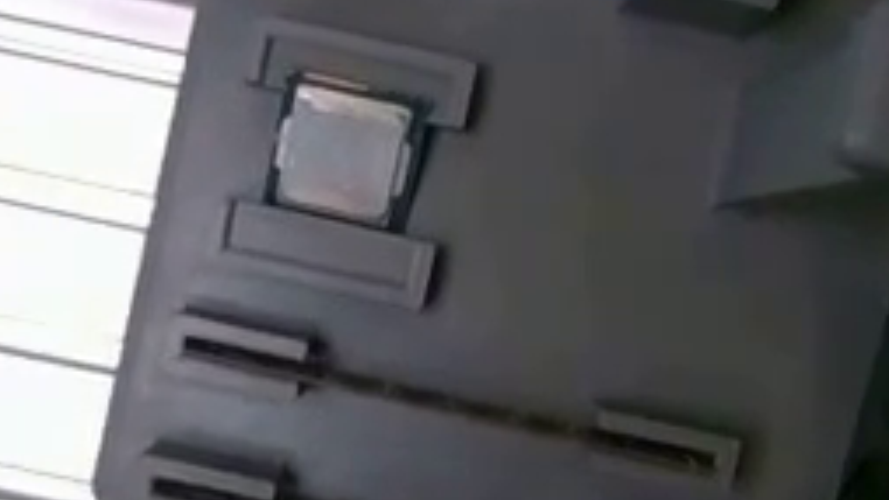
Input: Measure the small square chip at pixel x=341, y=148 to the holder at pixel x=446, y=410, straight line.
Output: roughly 7.3 centimeters
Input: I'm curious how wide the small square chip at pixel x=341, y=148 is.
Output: I'd put it at 3.6 centimeters.
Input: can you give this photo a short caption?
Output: square chip in a grey holder
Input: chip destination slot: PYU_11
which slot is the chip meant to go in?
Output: the chip should go in slot PYU_11.
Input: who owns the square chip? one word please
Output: unknown
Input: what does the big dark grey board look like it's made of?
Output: probably grey plastic
